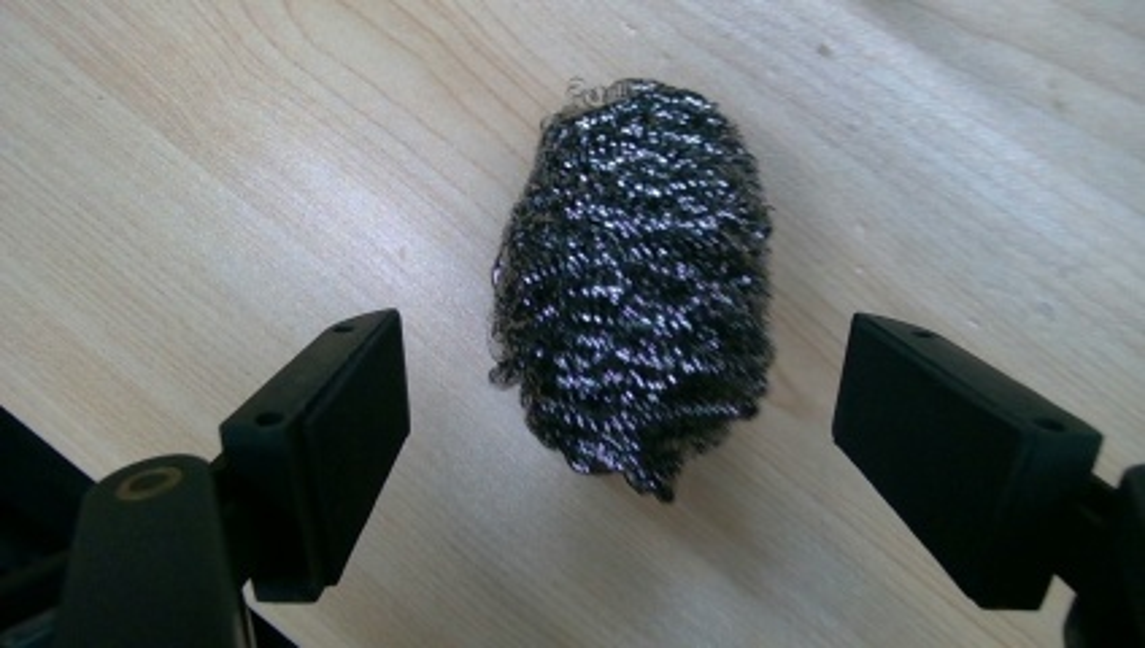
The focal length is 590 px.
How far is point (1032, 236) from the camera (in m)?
0.12
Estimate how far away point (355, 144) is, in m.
0.14
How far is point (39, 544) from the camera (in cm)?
17.0
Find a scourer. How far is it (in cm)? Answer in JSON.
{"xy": [633, 344], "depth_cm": 8.7}
